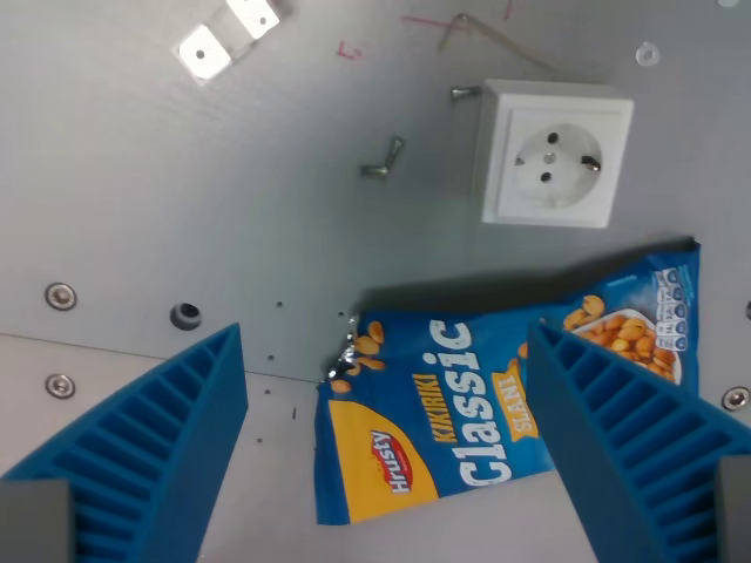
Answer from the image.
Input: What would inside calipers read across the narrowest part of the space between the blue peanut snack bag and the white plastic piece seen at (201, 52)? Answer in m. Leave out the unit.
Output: 0.14
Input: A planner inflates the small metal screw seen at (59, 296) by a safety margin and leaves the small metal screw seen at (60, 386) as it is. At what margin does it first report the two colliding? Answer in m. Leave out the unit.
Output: 0.04
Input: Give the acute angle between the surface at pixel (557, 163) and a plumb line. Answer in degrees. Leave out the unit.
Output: 83
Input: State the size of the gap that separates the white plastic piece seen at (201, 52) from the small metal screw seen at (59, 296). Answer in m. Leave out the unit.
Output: 0.15
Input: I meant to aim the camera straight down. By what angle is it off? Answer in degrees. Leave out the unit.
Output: 24
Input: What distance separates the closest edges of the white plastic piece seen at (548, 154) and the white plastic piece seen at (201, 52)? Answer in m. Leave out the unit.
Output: 0.12
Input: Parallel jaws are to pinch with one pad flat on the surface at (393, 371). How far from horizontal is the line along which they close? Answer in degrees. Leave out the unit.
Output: 80
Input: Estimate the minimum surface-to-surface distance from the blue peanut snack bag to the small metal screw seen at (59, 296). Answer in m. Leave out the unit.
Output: 0.15
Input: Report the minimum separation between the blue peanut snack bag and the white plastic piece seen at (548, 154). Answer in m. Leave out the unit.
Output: 0.04
